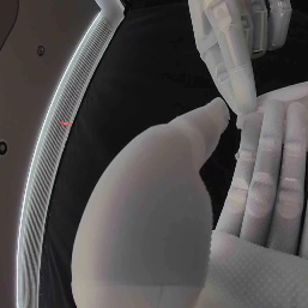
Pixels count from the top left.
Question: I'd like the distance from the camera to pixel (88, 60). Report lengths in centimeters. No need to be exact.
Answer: Approximately 130 cm

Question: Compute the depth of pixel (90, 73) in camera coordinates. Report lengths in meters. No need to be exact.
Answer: Approximately 1.32 m

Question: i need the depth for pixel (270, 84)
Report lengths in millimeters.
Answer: Approximately 529 mm

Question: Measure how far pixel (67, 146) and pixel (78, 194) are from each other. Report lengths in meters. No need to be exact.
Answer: Approximately 0.38 m

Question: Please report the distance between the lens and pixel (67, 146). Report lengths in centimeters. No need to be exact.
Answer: Approximately 123 cm

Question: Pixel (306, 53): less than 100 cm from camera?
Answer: Yep

